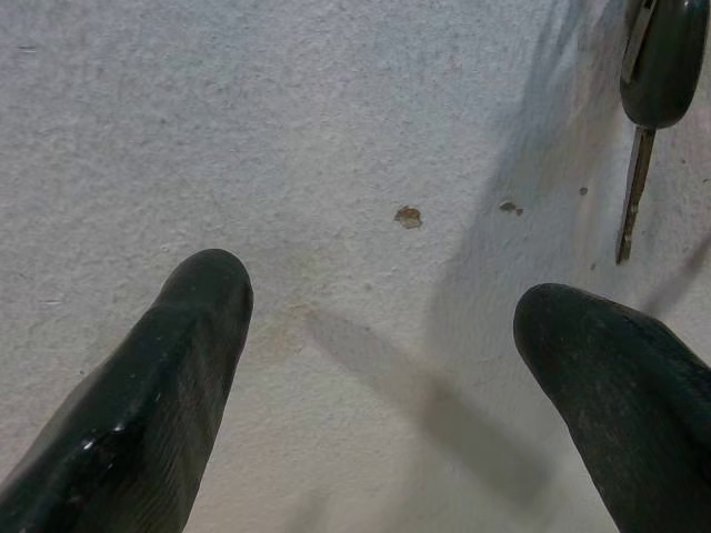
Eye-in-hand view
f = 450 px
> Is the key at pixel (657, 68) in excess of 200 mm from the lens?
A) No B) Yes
A)
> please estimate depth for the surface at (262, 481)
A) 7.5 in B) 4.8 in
A)
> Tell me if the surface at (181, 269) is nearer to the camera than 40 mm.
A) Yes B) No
B)
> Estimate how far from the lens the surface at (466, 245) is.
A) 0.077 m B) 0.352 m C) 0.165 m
C)
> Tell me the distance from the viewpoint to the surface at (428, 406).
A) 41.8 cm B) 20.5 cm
B)
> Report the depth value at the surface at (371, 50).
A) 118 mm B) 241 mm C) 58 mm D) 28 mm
A)
